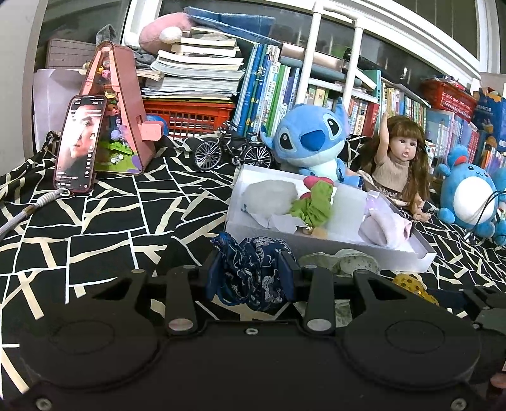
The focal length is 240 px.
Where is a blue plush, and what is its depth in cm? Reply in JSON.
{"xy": [310, 142], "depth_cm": 41.9}
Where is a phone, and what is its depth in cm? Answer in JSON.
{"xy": [79, 142], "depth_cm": 30.4}
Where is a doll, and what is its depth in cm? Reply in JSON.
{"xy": [402, 164], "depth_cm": 47.6}
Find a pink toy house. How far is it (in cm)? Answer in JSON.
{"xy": [123, 110], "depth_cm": 34.6}
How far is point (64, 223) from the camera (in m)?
0.225
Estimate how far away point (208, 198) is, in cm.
36.5
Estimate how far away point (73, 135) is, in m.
0.301
